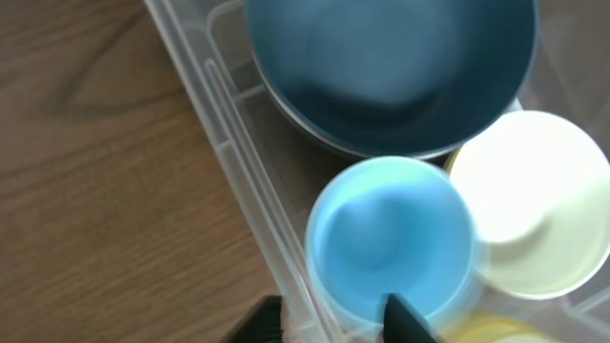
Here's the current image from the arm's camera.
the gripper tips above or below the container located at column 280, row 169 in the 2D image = below
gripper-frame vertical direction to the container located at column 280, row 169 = down
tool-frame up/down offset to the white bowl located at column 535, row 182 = 1.5 inches down
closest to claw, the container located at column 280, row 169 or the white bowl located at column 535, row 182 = container
